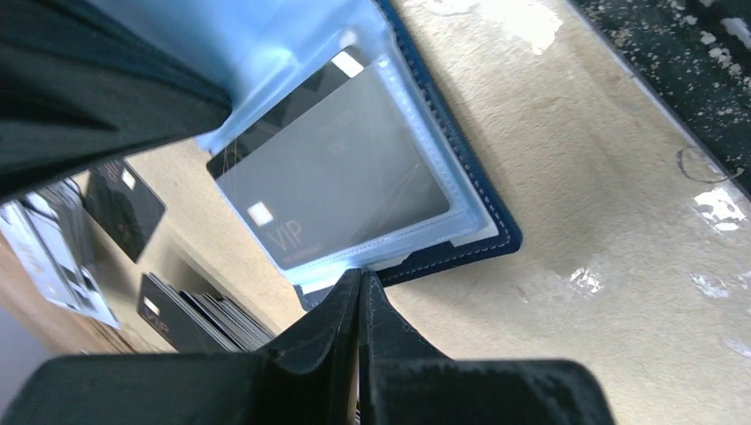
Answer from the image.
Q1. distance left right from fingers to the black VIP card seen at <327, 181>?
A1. left by 1.0 centimetres

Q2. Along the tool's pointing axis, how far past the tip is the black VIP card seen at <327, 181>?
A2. 1.2 centimetres

